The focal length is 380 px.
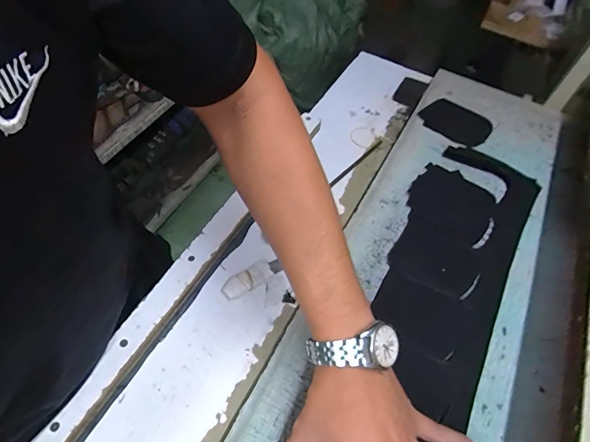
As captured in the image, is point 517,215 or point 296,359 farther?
point 517,215

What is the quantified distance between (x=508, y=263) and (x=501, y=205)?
10.6 cm

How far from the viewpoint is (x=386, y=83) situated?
751 millimetres

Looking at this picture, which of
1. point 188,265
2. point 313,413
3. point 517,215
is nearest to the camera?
point 313,413

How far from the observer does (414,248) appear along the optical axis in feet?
1.593

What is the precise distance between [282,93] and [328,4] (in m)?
1.321

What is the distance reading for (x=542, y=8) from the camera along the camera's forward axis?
1002mm

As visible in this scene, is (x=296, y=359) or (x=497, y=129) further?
(x=497, y=129)

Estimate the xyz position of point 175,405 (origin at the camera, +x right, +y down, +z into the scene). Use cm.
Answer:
(-12.4, 19.1, 39.0)

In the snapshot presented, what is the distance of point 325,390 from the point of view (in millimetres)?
307

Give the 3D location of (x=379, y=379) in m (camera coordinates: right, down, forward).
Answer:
(0.068, 0.129, 0.306)

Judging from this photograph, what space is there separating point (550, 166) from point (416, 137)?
20.8cm

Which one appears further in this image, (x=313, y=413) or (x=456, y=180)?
(x=456, y=180)

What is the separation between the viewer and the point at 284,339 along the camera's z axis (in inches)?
15.82

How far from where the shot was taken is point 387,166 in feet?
1.885

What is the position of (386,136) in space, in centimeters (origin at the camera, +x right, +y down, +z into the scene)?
(16.1, -14.8, 66.3)

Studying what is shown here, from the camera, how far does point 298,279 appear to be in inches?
12.66

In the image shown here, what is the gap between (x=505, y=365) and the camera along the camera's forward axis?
40.8cm

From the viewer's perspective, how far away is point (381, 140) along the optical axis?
2.143ft

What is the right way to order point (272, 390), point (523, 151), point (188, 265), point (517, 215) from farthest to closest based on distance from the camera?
point (523, 151), point (517, 215), point (188, 265), point (272, 390)

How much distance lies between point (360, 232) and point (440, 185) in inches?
6.15

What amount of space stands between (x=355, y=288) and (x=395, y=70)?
24.19 inches

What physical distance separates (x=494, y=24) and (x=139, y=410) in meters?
1.093
